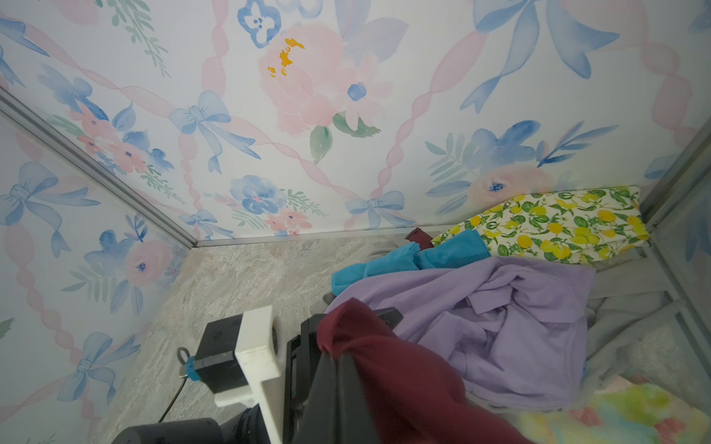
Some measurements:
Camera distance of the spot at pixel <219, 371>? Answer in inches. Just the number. 6
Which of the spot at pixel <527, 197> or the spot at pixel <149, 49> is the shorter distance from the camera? spot at pixel <149, 49>
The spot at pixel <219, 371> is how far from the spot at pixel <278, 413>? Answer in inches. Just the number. 2
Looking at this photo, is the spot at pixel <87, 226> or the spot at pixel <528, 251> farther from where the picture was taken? spot at pixel <87, 226>
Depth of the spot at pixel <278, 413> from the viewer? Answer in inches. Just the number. 6
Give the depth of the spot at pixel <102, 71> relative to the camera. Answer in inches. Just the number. 18
